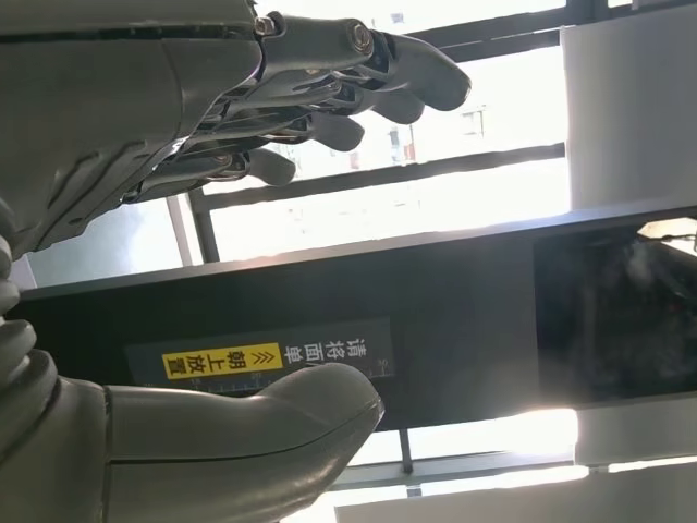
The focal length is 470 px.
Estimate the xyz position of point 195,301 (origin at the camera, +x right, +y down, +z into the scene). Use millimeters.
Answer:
(-113, 29, 341)

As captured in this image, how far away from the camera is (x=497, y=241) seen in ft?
1.028

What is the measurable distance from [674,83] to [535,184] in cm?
58.5

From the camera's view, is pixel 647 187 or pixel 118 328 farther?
pixel 647 187

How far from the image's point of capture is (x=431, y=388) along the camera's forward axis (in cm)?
34.5

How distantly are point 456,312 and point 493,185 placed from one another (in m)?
1.870

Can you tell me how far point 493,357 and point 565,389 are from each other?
59 mm

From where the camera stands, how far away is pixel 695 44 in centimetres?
168.6

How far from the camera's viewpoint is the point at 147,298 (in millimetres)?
343

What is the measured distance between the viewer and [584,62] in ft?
5.757

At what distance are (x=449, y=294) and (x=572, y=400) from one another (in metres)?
0.124

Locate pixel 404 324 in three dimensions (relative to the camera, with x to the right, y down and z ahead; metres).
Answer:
(0.039, 0.044, 0.333)

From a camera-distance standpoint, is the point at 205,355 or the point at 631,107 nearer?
the point at 205,355

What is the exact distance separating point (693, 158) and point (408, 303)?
6.296 feet

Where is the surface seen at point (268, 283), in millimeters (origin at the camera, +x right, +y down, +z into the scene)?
(-57, 16, 332)

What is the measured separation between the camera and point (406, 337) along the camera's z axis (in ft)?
1.100

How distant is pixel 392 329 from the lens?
1.096ft

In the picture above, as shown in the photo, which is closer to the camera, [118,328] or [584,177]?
[118,328]

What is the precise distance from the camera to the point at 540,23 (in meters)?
1.859

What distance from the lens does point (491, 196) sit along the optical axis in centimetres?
208.8

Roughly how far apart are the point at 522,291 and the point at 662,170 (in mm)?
1829
